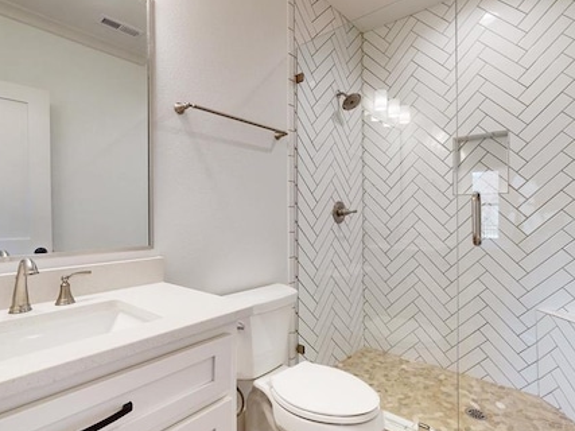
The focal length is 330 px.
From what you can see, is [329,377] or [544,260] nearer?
[329,377]

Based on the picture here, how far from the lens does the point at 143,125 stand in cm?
130

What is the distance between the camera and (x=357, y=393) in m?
1.21

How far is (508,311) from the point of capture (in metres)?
1.98

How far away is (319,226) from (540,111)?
4.94 feet

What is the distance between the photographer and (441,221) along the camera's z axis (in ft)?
7.18

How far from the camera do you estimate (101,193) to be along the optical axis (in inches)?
48.2

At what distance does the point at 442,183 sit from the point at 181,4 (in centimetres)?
180

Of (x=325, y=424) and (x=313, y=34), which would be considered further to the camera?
(x=313, y=34)

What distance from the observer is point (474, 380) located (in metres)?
2.05

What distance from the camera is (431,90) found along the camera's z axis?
86.5 inches

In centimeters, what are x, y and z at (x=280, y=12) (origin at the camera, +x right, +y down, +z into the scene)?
(-3, -115, 188)

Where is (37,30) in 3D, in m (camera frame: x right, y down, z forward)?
(-0.77, -0.58, 1.09)

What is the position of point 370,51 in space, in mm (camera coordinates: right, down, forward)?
(639, -1232, 2459)

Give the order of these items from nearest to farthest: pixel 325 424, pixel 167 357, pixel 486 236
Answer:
1. pixel 167 357
2. pixel 325 424
3. pixel 486 236

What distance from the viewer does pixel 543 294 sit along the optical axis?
1881mm

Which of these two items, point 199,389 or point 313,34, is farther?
point 313,34

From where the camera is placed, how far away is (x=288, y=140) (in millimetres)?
1926

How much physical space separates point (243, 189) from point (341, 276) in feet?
3.32

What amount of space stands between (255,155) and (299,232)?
54 centimetres

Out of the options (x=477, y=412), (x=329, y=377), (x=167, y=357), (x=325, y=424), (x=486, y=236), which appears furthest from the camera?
(x=486, y=236)

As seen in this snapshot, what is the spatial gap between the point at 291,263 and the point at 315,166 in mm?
635

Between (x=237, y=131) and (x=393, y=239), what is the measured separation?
53.7 inches
